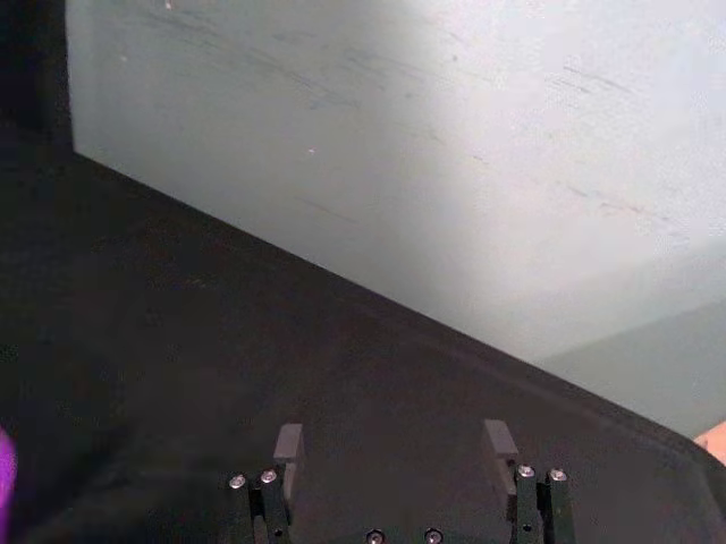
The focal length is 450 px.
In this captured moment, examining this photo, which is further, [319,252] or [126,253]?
[319,252]

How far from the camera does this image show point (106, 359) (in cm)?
29.1

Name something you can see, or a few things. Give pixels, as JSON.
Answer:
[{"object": "cup", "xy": [3, 474]}]

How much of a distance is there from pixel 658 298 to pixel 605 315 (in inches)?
2.99

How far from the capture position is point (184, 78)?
78.5 centimetres

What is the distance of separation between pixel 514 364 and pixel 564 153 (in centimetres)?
35.7

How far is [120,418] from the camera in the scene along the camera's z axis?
26.4 cm

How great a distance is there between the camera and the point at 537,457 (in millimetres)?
339

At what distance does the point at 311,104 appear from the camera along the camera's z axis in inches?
28.63

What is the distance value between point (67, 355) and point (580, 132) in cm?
64.3

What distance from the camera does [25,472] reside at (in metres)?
0.23

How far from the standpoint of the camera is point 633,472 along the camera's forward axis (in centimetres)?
35.6

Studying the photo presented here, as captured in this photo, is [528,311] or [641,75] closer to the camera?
[641,75]

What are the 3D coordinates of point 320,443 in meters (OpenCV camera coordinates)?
(-0.026, 0.110, 0.286)

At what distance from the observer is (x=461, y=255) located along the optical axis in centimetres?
73.8

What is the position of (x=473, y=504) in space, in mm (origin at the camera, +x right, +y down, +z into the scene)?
(73, 152, 289)

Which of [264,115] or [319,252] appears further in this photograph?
[319,252]

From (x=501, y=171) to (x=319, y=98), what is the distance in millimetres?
312
